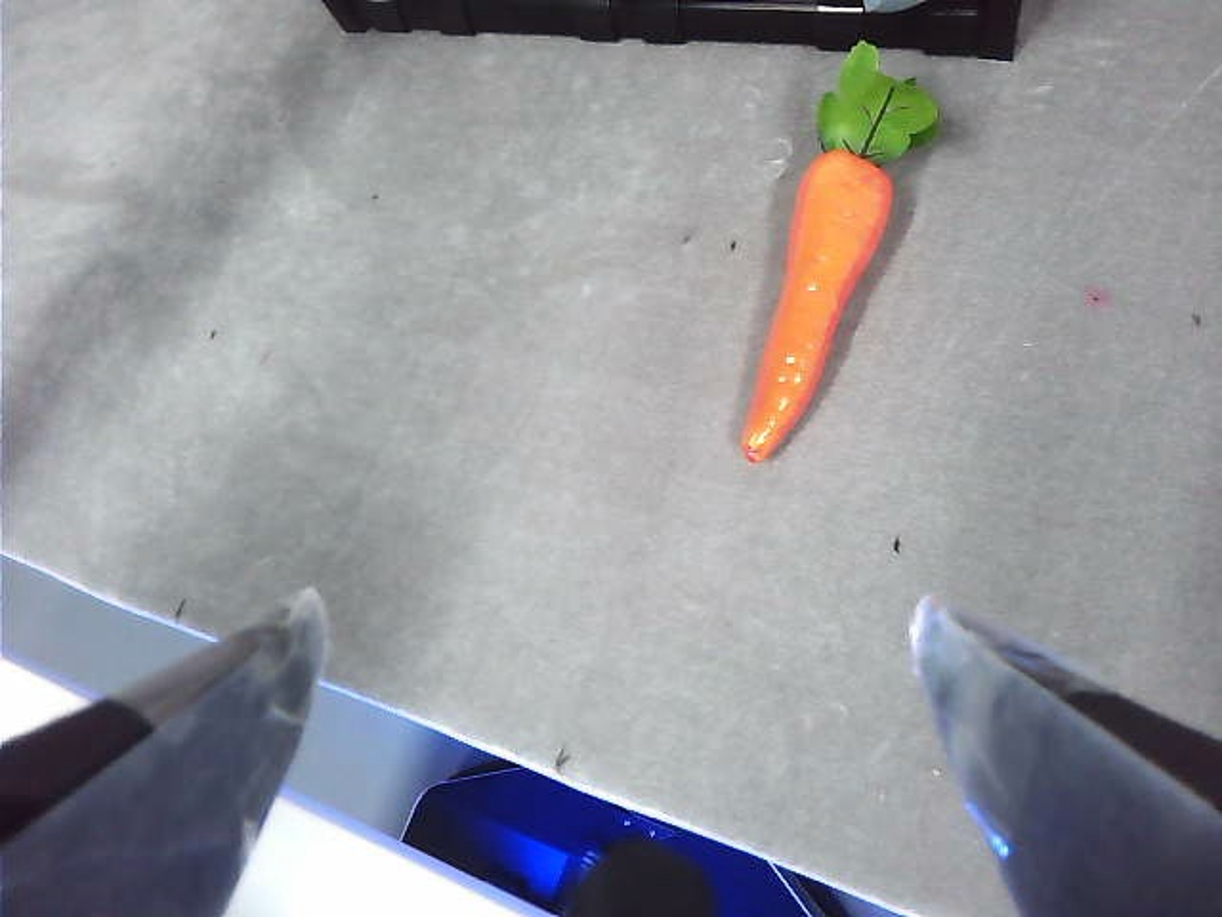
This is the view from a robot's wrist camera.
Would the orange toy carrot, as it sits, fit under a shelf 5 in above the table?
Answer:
yes
